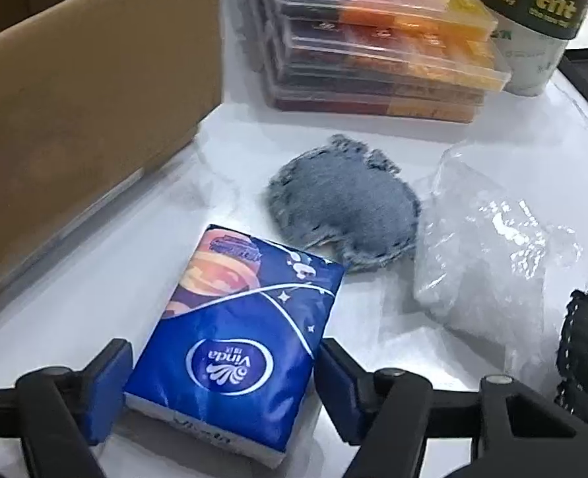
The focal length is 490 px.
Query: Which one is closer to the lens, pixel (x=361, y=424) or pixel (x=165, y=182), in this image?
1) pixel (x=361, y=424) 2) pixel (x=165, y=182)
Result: 1)
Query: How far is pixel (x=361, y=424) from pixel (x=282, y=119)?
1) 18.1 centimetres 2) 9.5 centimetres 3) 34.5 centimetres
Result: 1)
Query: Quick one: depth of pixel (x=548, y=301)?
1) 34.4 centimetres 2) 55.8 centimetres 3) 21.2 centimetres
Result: 3)
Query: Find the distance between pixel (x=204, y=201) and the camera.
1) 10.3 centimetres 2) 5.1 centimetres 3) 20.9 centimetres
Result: 3)
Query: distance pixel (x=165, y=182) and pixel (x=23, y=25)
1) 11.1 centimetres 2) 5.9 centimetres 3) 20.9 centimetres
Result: 1)
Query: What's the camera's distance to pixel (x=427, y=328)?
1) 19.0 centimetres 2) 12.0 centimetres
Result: 1)
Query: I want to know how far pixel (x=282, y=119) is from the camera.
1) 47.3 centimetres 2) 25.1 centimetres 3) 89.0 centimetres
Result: 2)
